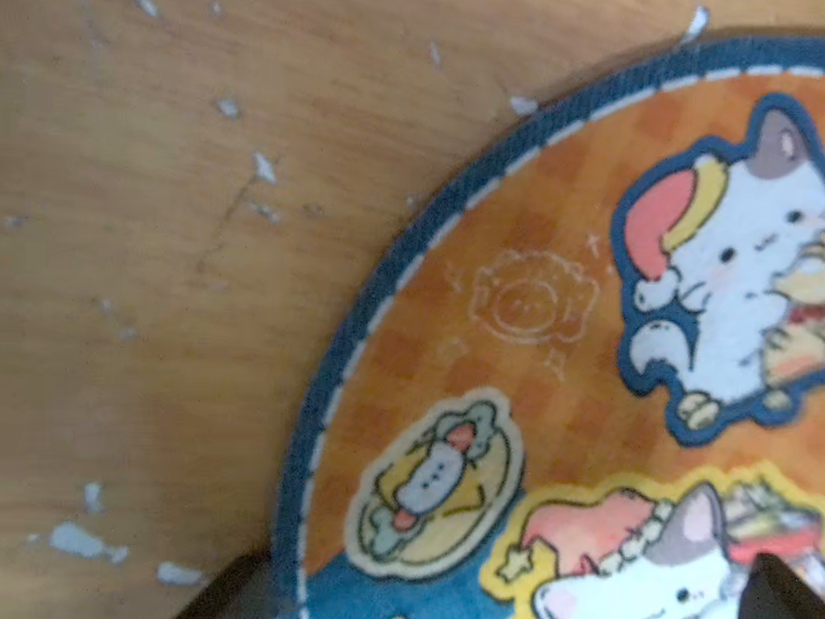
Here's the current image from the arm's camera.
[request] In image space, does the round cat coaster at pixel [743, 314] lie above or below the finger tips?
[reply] above
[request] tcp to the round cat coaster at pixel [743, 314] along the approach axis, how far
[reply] 2.7 cm
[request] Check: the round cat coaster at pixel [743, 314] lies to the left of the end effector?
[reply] nope
